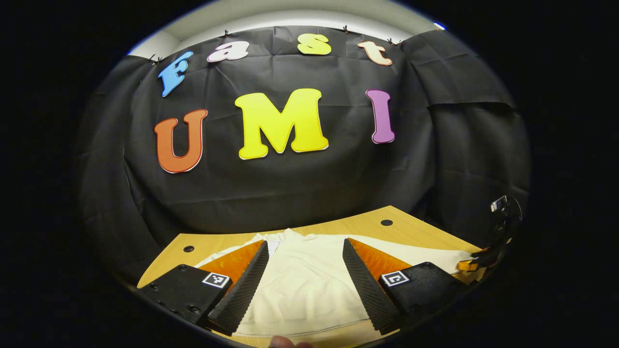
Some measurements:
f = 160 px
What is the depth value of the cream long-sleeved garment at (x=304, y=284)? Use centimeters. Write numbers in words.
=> twenty-six centimetres
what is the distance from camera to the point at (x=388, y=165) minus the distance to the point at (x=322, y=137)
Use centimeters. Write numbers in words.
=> nine centimetres
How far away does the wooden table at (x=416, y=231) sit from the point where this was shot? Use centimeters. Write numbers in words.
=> forty-five centimetres
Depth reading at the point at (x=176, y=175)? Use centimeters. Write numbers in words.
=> forty-eight centimetres
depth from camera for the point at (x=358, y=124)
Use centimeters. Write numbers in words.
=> fifty-nine centimetres
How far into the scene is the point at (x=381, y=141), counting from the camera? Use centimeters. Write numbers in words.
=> sixty-two centimetres
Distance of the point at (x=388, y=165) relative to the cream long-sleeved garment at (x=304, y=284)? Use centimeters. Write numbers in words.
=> sixty-six centimetres
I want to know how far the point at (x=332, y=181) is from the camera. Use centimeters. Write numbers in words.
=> sixty-two centimetres
